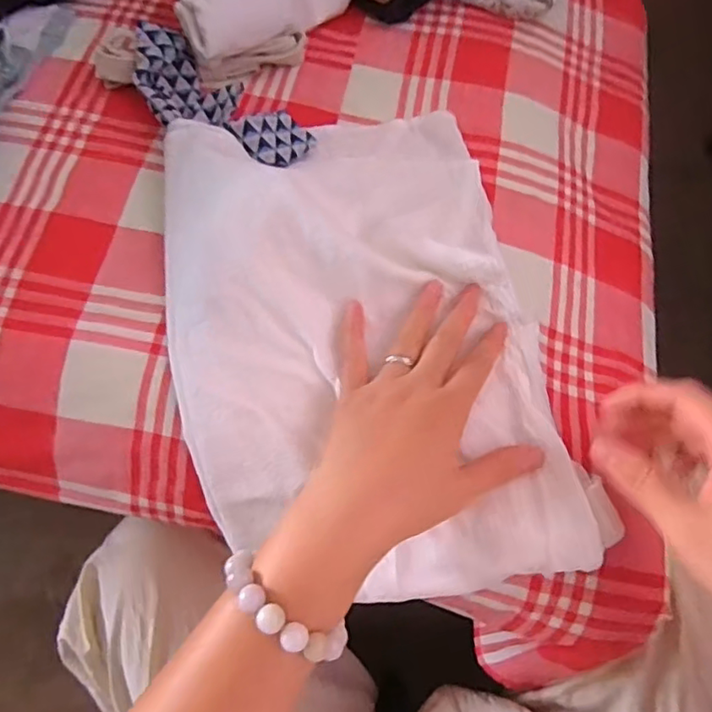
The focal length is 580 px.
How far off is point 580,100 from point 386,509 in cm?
43.0

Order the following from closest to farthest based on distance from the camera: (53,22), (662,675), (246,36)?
(662,675) < (246,36) < (53,22)

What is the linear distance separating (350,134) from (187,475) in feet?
0.96

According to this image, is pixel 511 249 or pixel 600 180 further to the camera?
pixel 600 180

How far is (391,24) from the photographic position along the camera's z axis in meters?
0.53

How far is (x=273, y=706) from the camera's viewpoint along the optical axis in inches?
11.68

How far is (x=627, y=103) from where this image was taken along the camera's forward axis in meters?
0.55

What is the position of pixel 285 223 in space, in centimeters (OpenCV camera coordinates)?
(-4.5, -8.5, 37.5)

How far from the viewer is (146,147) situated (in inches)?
18.25

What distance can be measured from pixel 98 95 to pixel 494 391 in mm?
404

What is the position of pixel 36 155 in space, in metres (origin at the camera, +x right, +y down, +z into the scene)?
(-0.253, -0.159, 0.461)

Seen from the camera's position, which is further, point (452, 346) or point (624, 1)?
point (624, 1)

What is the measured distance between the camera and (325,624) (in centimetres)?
28.1

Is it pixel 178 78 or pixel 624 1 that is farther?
pixel 624 1

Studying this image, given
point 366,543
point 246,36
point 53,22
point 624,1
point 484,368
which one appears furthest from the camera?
point 624,1

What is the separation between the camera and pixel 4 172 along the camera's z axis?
451 mm

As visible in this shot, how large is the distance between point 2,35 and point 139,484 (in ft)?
1.32

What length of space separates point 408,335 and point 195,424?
150mm

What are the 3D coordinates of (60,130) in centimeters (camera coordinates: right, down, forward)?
(-23.9, -18.2, 47.1)

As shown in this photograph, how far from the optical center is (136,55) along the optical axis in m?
0.47

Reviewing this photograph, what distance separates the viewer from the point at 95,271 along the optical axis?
0.42 meters

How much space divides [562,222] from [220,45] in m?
0.30

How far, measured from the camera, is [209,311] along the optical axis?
0.38 m
